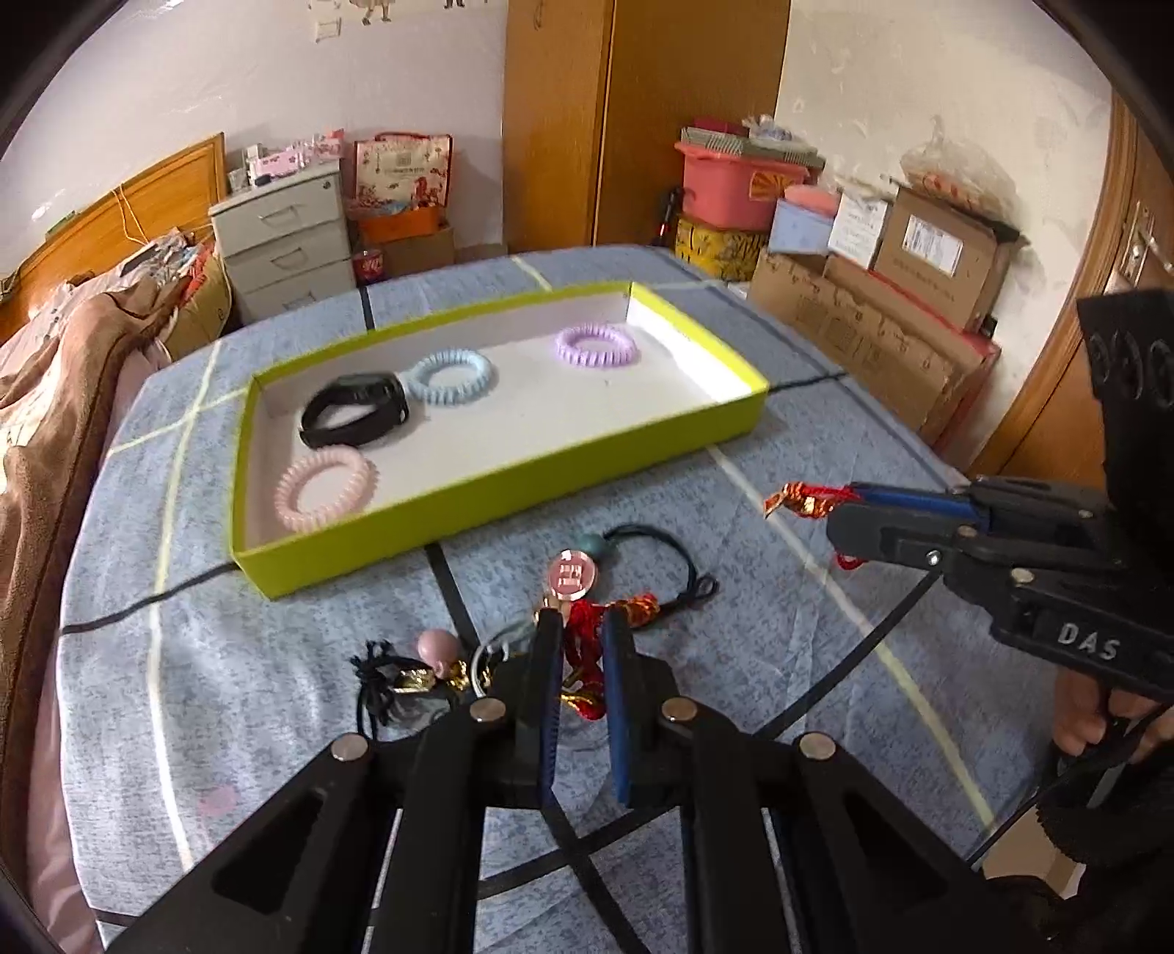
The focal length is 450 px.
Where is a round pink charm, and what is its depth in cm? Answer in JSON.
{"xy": [572, 574], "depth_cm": 17.8}
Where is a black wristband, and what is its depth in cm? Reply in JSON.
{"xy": [381, 392], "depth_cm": 24.0}
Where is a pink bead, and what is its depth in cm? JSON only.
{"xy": [438, 647], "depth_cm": 15.2}
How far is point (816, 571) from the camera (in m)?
0.194
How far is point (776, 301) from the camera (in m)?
0.688
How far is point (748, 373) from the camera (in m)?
0.243
